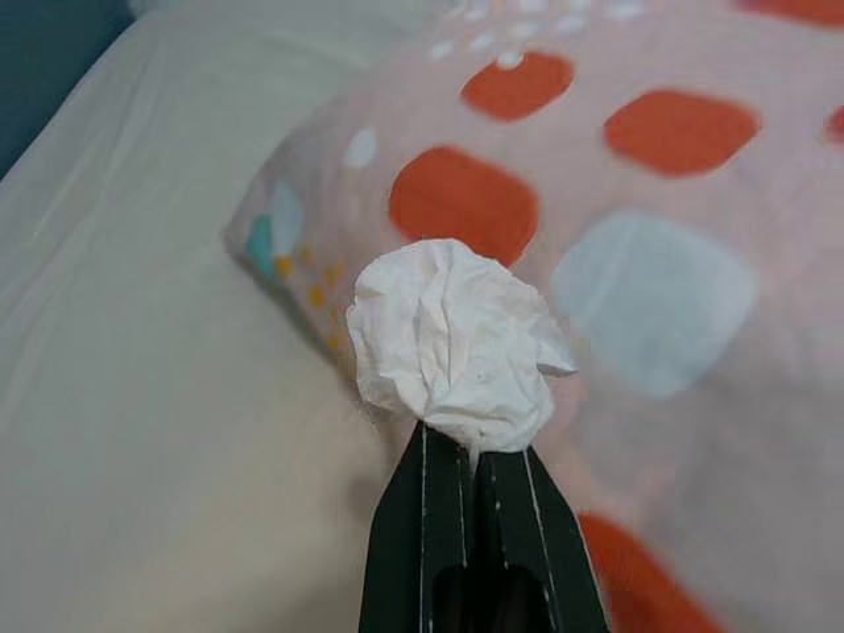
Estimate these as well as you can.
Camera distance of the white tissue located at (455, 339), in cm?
9.8 centimetres or so.
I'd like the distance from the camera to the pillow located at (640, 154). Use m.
I'd say 0.180 metres.
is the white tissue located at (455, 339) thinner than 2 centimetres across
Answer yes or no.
No.
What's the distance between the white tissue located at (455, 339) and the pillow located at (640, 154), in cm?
They're about 12.1 centimetres apart.
